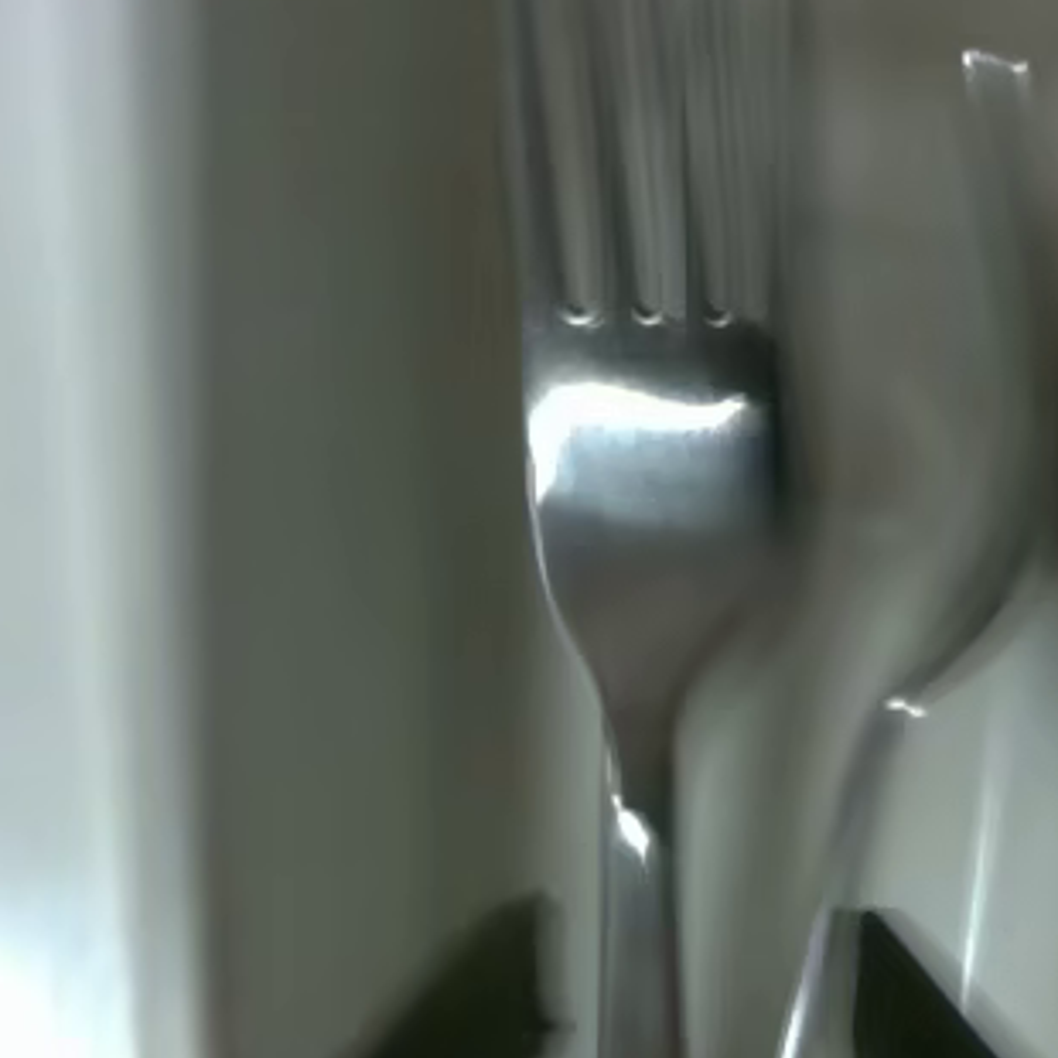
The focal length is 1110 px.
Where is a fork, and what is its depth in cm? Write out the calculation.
Pixel: (660, 506)
Opposite edges: (540, 563), (792, 546)
Size in the image = sqrt((792 - 540)^2 + (563 - 546)^2) = 253 px
True size: about 2.9 cm
Depth = focal length * true size / size in the image = 1110 * 2.9 / 253 = 12.7 cm
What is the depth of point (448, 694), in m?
0.132
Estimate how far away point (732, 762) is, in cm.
13.4
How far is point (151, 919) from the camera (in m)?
0.142
